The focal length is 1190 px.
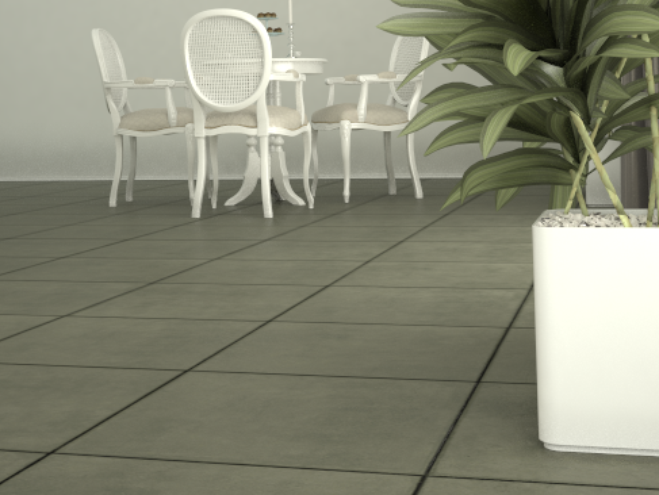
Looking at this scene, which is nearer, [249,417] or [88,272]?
[249,417]

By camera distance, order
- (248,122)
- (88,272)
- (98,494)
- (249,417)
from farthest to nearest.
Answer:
(248,122)
(88,272)
(249,417)
(98,494)

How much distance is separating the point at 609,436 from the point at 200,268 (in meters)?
2.46

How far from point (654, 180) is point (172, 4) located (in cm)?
779

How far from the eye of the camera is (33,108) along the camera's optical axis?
9828 millimetres

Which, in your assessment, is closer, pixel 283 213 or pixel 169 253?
pixel 169 253

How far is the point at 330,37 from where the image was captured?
9.13m

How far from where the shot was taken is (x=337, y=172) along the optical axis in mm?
9248

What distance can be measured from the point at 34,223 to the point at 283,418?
410 centimetres

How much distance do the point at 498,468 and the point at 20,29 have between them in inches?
340

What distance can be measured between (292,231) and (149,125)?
1851 mm

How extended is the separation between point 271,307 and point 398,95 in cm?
418

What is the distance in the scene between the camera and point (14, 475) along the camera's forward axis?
190cm

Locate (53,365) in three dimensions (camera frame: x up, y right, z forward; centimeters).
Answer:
(-26, -61, 268)

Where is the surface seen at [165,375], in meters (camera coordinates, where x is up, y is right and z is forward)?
(-0.26, -0.34, 2.57)

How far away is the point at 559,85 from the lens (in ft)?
6.15

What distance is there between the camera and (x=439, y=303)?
11.1 ft

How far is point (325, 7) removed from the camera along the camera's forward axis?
359 inches

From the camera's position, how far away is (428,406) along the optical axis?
2.27m

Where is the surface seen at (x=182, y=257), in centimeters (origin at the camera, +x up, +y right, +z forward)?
(-4, -55, 454)

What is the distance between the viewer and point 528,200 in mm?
6767

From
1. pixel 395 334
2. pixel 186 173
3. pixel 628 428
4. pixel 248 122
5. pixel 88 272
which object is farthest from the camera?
pixel 186 173

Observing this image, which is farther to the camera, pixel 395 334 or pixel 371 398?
pixel 395 334
